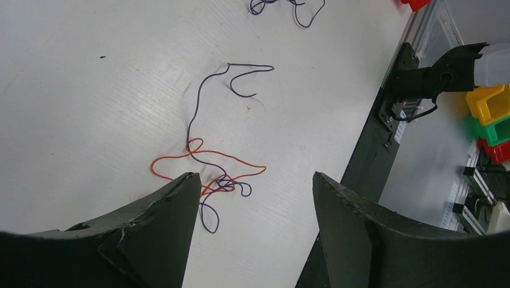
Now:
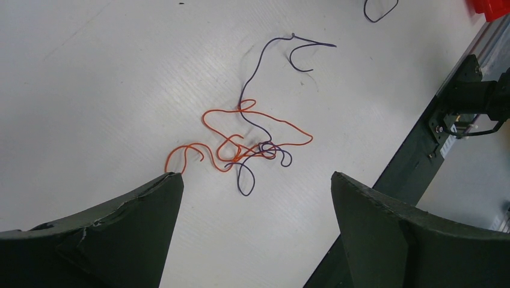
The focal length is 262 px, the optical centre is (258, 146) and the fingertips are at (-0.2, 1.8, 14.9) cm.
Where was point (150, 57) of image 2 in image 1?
[80, 120]
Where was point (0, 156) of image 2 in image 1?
out of view
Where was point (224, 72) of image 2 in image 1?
[164, 116]
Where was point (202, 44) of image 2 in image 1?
[135, 94]
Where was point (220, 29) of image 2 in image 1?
[151, 74]
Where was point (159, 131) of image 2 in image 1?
[108, 192]
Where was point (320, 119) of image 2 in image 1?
[273, 139]
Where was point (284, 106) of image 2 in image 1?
[234, 135]
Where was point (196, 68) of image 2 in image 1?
[134, 120]
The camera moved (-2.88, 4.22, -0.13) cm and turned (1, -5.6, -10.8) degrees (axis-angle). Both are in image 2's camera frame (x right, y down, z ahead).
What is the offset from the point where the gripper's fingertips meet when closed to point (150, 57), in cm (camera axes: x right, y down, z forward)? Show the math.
In image 1: (80, 120)
Lens distortion: small
With the camera's turn undone = (80, 120) rotated by (-1, 5.6, 10.8) degrees = (122, 97)
Parallax in y = 97 − 57 = 40 px
Pixels from centre = 97 − 146 = -49 px
Depth = (focal length × move down − pixels from centre × move ahead) ÷ parallax = (262 × 4.22 − (-49) × (-0.13)) ÷ 40 = (1105.64 − 6.37) ÷ 40 = 1099.27 ÷ 40 = 27.5 cm
Right of the camera ≈ -11.5 cm
Down from the camera ≈ -9.4 cm
Offset = (right, down, depth) − fingertips = (-11.5, -9.4, 27.5) − (-0.2, 1.8, 14.9) = (-11.3, -11.2, 12.6) cm
Between the fingers? no
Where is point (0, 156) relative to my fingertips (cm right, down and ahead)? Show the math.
In image 1: out of view, so can't triangulate
Estimated depth ≈ 22.6 cm
Right of the camera ≈ -22.6 cm
Down from the camera ≈ 0.9 cm
Offset = (right, down, depth) − fingertips = (-22.6, 0.9, 22.6) − (-0.2, 1.8, 14.9) = (-22.4, -0.9, 7.7) cm
Between the fingers? no
